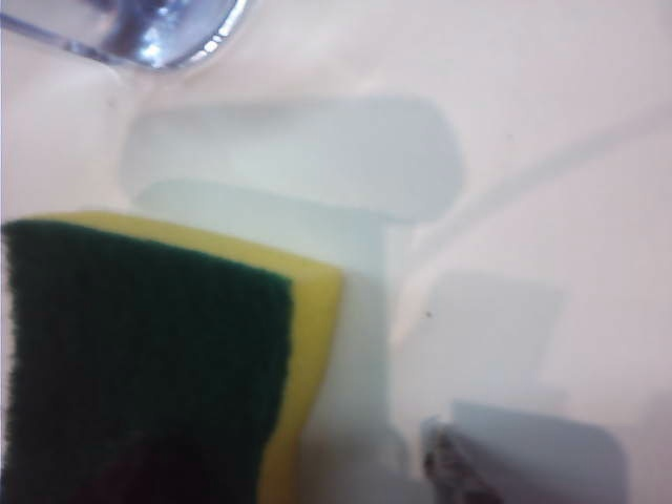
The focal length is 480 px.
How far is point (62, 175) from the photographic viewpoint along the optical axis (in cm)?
13.8

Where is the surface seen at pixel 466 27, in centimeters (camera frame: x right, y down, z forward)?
(2.5, -4.5, 9.7)

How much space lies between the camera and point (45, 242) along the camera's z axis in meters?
0.10

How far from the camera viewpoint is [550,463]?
0.315 feet

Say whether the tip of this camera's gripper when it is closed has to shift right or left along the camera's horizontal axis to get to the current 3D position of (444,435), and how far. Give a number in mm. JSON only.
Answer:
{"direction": "right", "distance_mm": 31}

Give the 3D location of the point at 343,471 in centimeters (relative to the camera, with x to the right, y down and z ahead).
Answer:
(0.0, 5.2, 11.2)

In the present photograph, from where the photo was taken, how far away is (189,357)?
0.09m

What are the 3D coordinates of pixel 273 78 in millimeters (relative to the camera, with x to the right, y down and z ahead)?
(-16, -41, 113)

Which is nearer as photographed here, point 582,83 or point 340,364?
point 582,83

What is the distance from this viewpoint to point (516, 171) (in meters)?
0.10

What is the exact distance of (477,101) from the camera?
3.83 inches

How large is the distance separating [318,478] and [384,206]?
0.07 metres

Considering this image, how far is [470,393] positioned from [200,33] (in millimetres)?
102

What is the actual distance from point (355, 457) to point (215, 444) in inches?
1.41

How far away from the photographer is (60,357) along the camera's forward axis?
3.99 inches

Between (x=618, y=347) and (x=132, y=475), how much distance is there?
0.09 meters

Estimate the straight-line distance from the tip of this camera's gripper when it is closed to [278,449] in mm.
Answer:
6

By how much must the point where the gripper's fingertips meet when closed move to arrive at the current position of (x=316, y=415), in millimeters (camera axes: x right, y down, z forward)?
(3, 2, 18)

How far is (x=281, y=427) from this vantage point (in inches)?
3.77

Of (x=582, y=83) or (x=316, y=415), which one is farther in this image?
(x=316, y=415)

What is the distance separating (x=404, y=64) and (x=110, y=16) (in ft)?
0.27

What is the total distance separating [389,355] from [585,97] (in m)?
0.07

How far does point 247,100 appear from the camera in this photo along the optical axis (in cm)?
11.6
